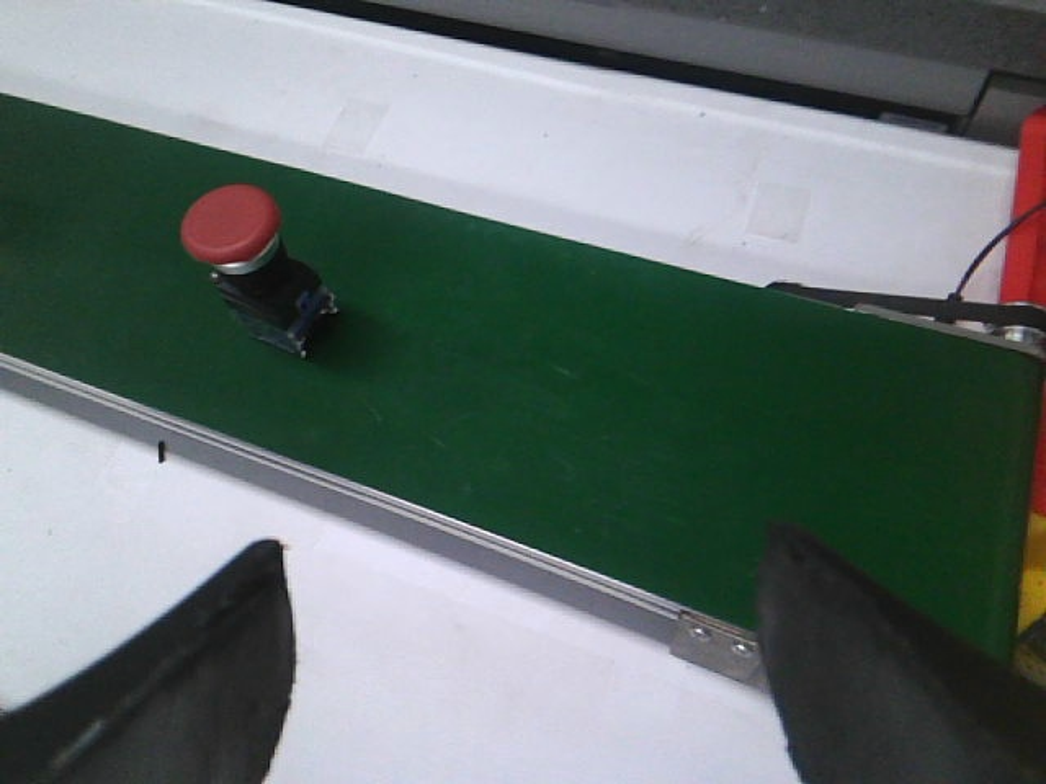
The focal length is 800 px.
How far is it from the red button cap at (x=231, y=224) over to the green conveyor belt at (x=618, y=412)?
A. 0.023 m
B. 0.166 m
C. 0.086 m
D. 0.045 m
B. 0.166 m
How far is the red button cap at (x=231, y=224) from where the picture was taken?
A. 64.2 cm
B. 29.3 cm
B. 29.3 cm
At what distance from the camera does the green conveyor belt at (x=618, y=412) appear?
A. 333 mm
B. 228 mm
A. 333 mm
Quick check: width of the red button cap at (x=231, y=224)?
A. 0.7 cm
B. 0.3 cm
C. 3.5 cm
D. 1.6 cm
C. 3.5 cm
